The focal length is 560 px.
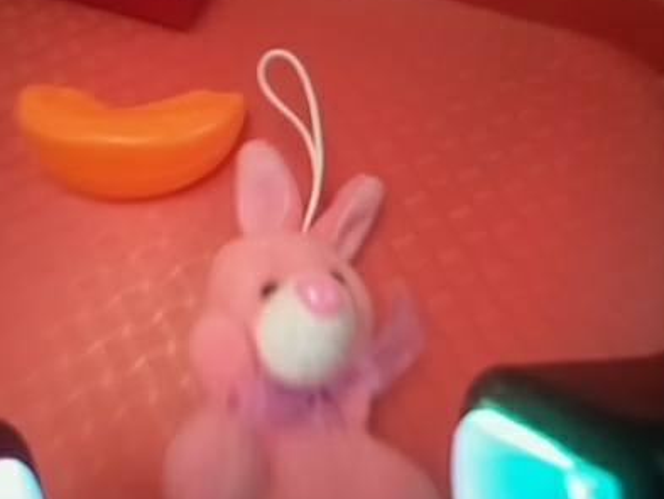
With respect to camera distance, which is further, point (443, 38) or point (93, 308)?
point (443, 38)

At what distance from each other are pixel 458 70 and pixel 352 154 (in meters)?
0.041

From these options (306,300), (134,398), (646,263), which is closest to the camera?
(306,300)

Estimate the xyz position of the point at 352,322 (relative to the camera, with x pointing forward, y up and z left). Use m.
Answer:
(0.102, -0.013, -0.004)

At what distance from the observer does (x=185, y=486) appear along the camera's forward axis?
0.088 metres

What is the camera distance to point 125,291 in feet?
0.437

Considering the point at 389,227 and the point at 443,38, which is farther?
the point at 443,38

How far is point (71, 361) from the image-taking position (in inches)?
4.99

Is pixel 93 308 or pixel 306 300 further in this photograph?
pixel 93 308

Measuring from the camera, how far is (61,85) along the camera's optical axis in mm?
151

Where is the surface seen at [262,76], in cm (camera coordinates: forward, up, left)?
(15.6, 4.9, 1.9)

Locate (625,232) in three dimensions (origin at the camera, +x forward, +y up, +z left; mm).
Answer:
(148, 4, -75)

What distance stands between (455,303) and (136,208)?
0.274 ft

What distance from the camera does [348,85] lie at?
0.514 feet

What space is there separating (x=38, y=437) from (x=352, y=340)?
0.079 m

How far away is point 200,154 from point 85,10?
70 mm

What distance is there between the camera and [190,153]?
0.134 metres

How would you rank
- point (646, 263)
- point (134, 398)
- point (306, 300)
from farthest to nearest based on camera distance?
1. point (646, 263)
2. point (134, 398)
3. point (306, 300)

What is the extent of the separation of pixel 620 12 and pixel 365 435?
13.7cm

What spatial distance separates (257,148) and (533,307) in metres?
0.078

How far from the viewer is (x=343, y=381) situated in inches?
4.37

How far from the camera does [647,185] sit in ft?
0.503

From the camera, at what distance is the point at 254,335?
102 millimetres
